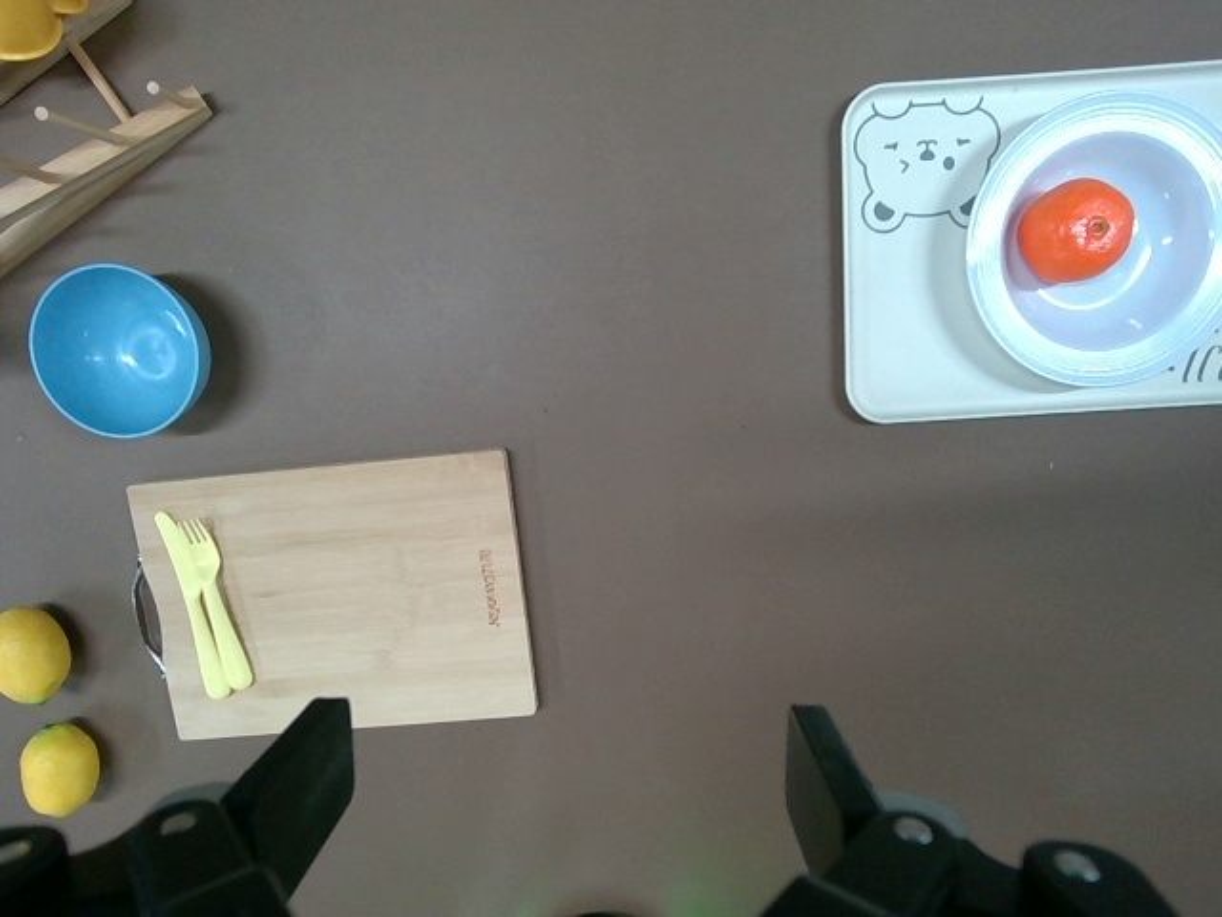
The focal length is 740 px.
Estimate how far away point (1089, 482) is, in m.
0.627
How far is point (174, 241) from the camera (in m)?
0.610
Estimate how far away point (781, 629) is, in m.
0.654
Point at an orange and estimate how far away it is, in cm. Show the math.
Location: (1075, 230)
Opposite edges: (1056, 187), (1099, 274)
Span in pixels = sqrt((1099 - 1056)**2 + (274 - 187)**2) = 97 px
Physical span ~ 7.4 cm
Distance = focal length * physical span / span in pixels = 740 * 7.4 / 97 = 56.5 cm
